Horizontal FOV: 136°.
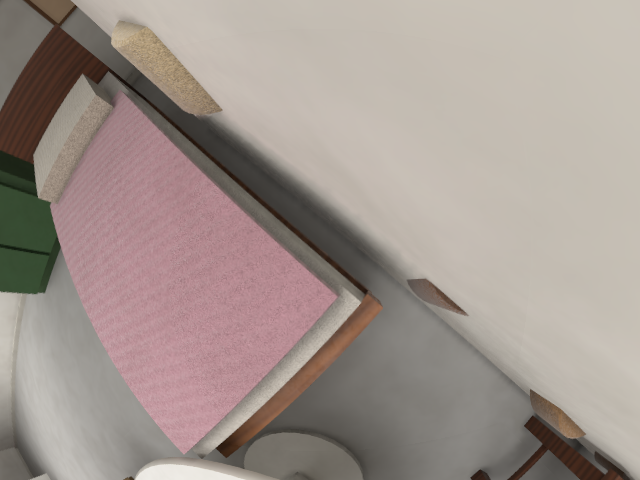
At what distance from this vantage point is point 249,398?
0.647 meters

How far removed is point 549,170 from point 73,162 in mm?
1558

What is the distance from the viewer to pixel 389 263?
0.874 metres

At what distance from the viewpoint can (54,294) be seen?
1806 mm

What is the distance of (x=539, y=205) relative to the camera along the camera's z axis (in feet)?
0.351

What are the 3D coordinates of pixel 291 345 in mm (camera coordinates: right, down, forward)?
(-66, 246, 591)

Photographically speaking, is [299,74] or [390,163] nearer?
[299,74]

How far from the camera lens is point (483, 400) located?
41.70 inches

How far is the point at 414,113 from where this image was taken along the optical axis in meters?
0.132

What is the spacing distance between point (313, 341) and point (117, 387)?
6.638 ft

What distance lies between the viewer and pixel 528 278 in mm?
176

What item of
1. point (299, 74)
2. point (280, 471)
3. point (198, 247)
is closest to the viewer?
point (299, 74)

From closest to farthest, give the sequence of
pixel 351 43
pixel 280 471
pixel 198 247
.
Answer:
pixel 351 43, pixel 198 247, pixel 280 471

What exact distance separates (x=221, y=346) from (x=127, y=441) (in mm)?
2140

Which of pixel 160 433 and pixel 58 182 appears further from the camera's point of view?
pixel 160 433

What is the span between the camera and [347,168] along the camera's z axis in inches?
12.57

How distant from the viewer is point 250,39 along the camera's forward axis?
0.171m

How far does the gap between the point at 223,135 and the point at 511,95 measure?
4.609 ft

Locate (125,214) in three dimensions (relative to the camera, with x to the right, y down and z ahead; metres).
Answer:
(-0.674, -0.088, 0.761)

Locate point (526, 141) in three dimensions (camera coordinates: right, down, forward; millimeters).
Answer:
(87, -41, 84)

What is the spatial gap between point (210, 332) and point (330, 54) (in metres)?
0.678

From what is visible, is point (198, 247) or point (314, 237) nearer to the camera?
point (198, 247)

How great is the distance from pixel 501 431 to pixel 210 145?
8.222ft
